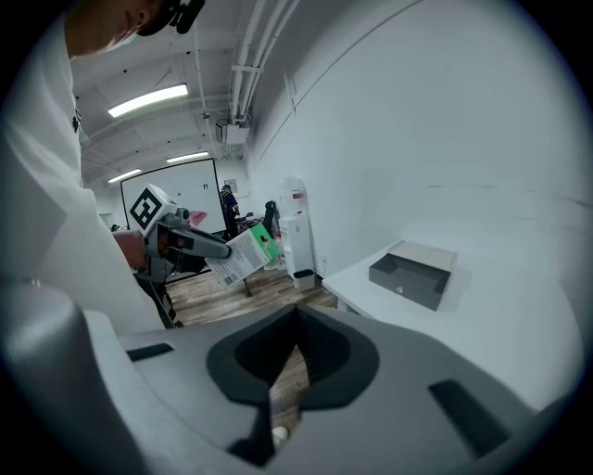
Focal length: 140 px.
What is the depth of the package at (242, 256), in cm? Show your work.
Physical size ≈ 7.2 cm
Endpoints: (231, 239), (253, 272)
Apparent size = √((253 − 231)² + (272 − 239)²) = 40 px
Depth = focal length × physical size / apparent size = 140 × 7.2 / 40 = 25.2 cm
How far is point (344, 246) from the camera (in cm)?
120.1
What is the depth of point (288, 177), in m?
1.546
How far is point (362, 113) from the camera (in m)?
0.699
